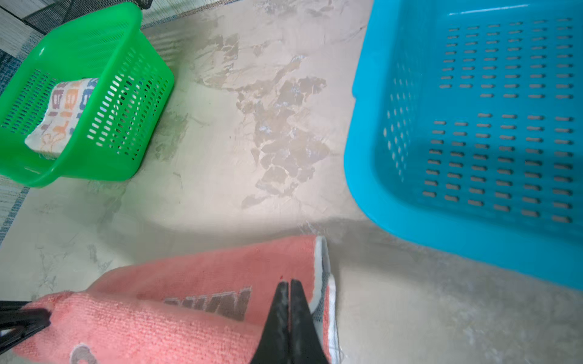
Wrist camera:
Estimate how far from the lens the spot at pixel <322, 122> is. (Unit: cm)
~23.1cm

The blue basket at <473, 126> is less than 8cm from camera, true?
No

Which is nearer to the camera, would you say: the spot at pixel <157, 325> or the spot at pixel <153, 80>?
The spot at pixel <157, 325>

which is deeper the spot at pixel <522, 243> or the spot at pixel <231, 108>
The spot at pixel <231, 108>

What is the depth value of the spot at pixel <484, 75>? (Unit: cm)
~18.1cm

How far off is the spot at pixel <489, 111> from whoever took this picture? (Unit: cm)
~17.1cm

